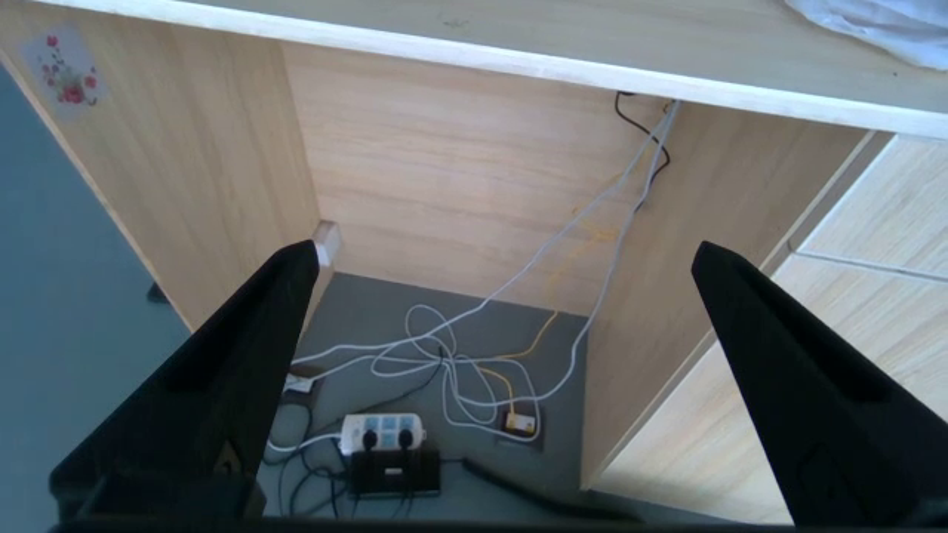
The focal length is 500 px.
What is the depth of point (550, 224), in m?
1.128
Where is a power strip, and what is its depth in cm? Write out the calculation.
Pixel: (388, 434)
Edges: (340, 436), (424, 430)
Apparent size = sqrt((424 - 340)^2 + (436 - 430)^2) = 84 px
True size: about 18.8 cm
Depth = focal length * true size / apparent size = 500 * 18.8 / 84 = 111.9 cm
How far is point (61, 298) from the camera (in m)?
1.232
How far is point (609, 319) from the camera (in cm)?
110.2
